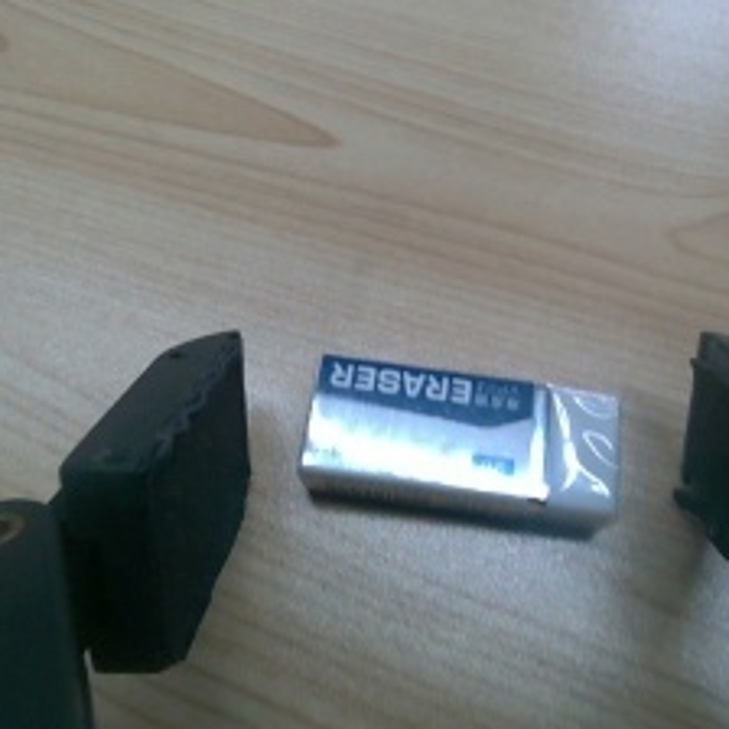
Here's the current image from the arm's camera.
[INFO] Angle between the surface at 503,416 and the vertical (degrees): 81
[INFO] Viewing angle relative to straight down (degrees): 23
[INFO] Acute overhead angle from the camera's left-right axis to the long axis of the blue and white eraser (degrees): 9
